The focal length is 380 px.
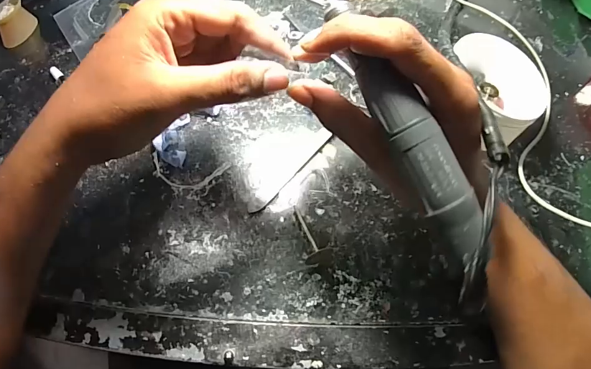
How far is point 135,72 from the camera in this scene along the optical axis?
160 mm

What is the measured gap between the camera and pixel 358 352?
24.9cm

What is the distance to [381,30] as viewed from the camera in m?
0.155

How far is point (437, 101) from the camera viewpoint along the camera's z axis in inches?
6.71

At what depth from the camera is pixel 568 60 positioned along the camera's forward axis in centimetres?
39.5

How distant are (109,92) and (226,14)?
0.230 ft

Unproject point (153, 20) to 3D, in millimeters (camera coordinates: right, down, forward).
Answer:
(-68, -81, 165)

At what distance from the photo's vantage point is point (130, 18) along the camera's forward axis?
16.4 centimetres

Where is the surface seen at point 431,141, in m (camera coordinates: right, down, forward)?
(0.061, -0.020, 0.165)

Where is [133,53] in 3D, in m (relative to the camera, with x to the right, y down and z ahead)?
(-0.076, -0.063, 0.161)

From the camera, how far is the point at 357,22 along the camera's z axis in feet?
0.518

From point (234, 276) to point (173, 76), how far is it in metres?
0.152

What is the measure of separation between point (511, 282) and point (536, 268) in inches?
0.81

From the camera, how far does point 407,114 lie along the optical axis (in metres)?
0.167

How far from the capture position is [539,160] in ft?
1.061
